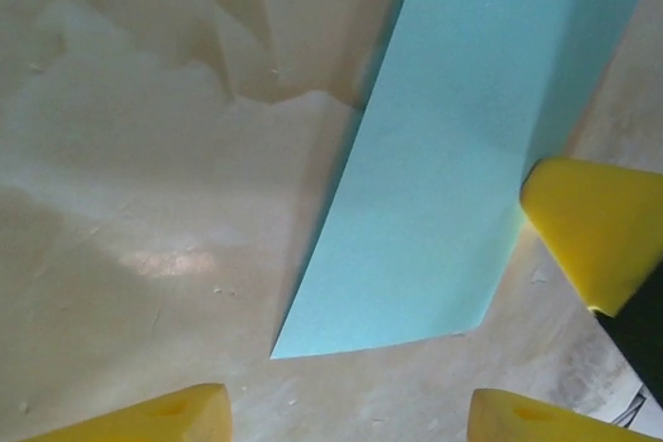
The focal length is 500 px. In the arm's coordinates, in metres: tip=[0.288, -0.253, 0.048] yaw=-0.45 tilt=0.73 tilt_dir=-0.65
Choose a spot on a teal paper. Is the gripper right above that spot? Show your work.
Teal paper: at (520, 5)
Going straight down, the gripper lands at: (255, 317)
Gap right in the picture ≈ 0.081 m
Gap up in the picture ≈ 0.058 m
Picture right, in the arm's axes = (cos(yaw), sin(yaw)) = (cos(-0.45), sin(-0.45)) = (0.900, -0.435)
Picture up, in the arm's axes = (-sin(yaw), cos(yaw)) = (0.435, 0.900)
Move = gap right × picture right + gap up × picture up = 0.081 × (0.900, -0.435) + 0.058 × (0.435, 0.900) = (0.098, 0.017) m
New position = tip + move = (0.288, -0.253) + (0.098, 0.017) = (0.386, -0.236) m
Length of the move = √(0.098² + 0.017²) = 0.099 m
Lined up (within 0.02 m)? 0.099 ≥ 0.02, so no
